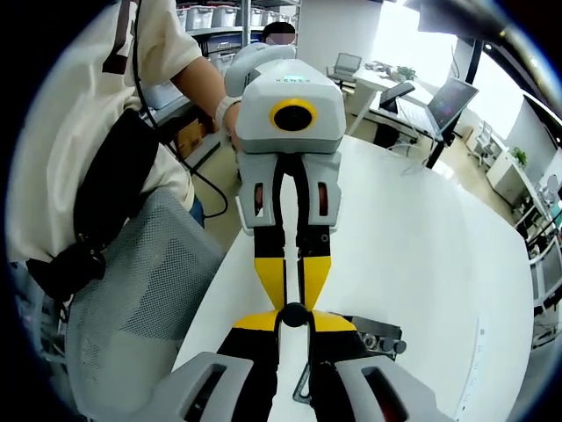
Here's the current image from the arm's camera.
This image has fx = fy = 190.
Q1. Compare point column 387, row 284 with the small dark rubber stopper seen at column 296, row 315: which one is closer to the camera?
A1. The small dark rubber stopper seen at column 296, row 315 is nearer.

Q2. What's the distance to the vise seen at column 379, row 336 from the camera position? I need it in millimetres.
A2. That's 195 mm.

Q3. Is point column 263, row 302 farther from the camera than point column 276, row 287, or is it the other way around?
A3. Point column 263, row 302 is more distant.

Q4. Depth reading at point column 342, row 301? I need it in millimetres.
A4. Around 266 mm.

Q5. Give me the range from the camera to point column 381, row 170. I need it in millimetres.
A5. Around 448 mm.

